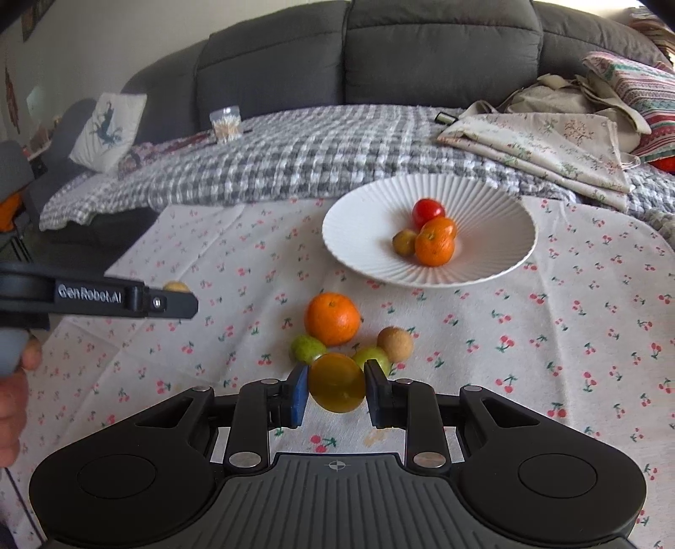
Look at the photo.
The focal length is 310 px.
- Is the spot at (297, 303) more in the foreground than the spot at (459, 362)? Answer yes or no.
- no
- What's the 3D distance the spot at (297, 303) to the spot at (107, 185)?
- 0.895 m
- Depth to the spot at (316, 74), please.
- 0.809 m
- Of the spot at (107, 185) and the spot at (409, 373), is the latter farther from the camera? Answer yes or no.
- no
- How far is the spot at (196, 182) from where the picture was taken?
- 0.514 m
